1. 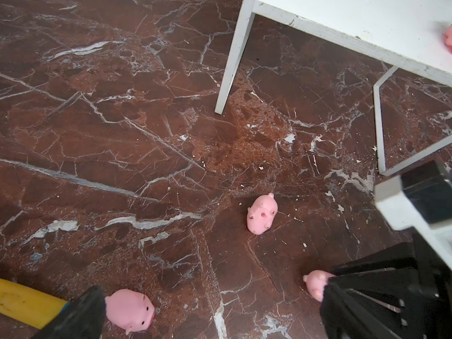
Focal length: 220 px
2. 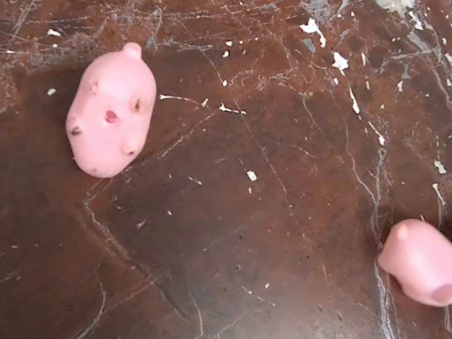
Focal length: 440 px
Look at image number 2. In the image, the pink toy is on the left.
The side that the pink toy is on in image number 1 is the left.
